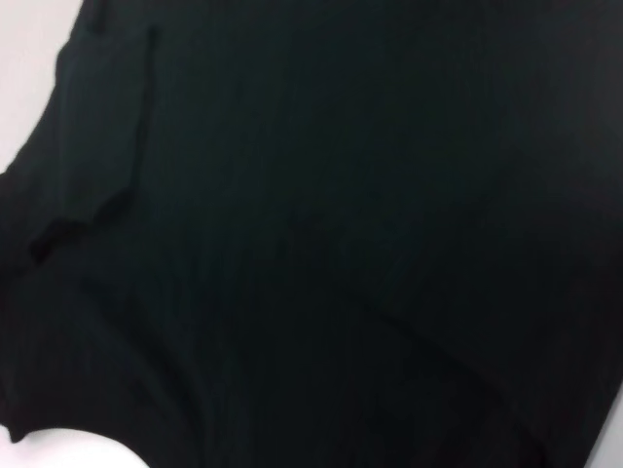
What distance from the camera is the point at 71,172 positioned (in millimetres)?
446

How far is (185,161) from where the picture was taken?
1.243ft

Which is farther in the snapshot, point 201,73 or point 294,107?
point 201,73

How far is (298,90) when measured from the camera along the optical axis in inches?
13.54

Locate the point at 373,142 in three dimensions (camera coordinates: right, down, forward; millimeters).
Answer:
(29, -48, 305)

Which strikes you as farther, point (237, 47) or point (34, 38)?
point (34, 38)

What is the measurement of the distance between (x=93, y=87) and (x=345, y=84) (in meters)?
0.238

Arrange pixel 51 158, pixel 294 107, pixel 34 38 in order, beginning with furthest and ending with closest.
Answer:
pixel 34 38, pixel 51 158, pixel 294 107

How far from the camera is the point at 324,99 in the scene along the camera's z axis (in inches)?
12.99

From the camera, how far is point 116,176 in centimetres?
41.5

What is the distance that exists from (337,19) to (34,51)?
34.7 cm

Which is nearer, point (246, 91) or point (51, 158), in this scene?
point (246, 91)

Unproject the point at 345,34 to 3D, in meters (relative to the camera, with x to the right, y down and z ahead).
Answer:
(0.016, -0.115, 0.339)

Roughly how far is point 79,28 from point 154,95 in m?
0.147

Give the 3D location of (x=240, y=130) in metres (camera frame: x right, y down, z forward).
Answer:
(-0.047, -0.064, 0.359)

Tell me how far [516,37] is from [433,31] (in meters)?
0.044

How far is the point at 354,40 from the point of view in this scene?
0.333m

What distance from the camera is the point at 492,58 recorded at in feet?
0.928

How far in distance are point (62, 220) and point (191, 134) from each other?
0.125 meters

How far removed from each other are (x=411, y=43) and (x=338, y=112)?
0.170ft

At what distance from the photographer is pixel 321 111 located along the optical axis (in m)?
0.329

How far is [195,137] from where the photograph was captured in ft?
1.249

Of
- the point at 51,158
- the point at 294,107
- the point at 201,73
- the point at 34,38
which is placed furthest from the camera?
the point at 34,38
